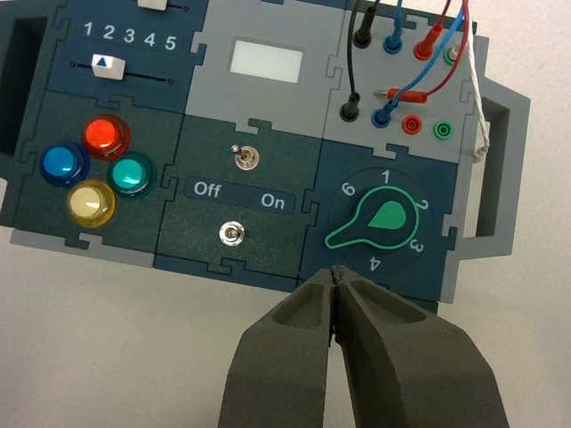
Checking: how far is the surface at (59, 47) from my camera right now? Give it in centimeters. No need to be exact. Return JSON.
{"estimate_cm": 28}
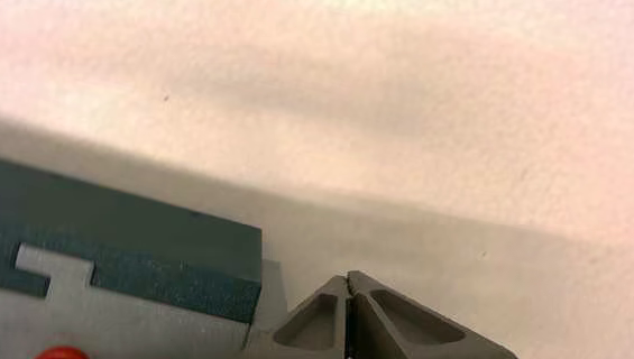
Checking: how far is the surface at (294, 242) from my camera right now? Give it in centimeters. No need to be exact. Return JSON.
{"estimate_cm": 19}
